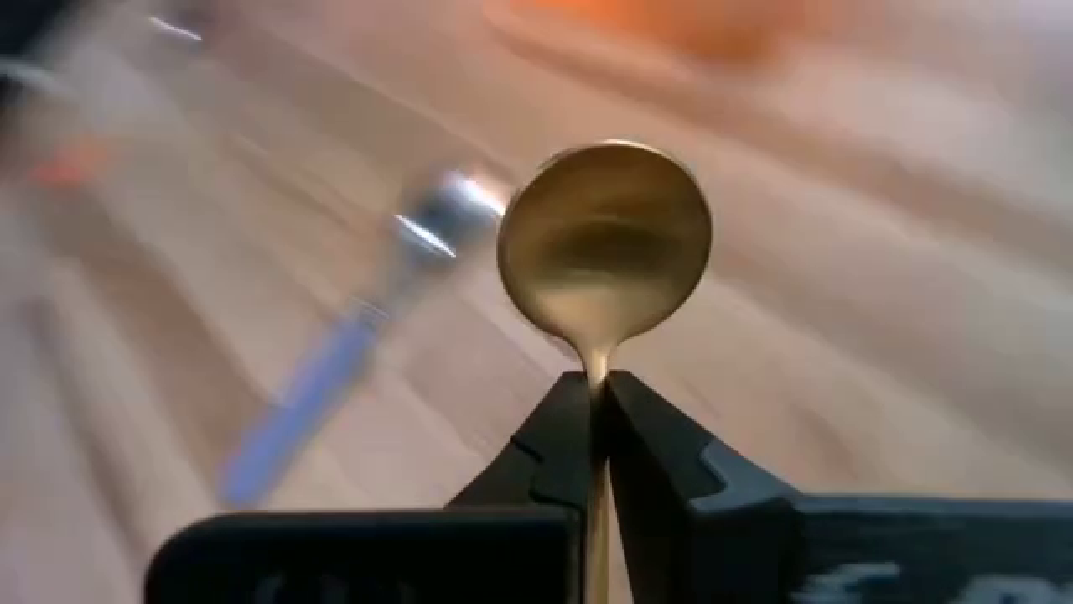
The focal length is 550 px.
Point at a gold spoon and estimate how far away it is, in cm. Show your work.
Location: (606, 235)
Edge pixels: (542, 330), (666, 154)
Size in pixels = sqrt((666 - 542)**2 + (330 - 154)**2) = 215 px
Physical size ~ 4.2 cm
Depth = focal length * physical size / size in pixels = 550 * 4.2 / 215 = 10.7 cm
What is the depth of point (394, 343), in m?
0.210
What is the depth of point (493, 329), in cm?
19.5
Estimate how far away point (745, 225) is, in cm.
17.4
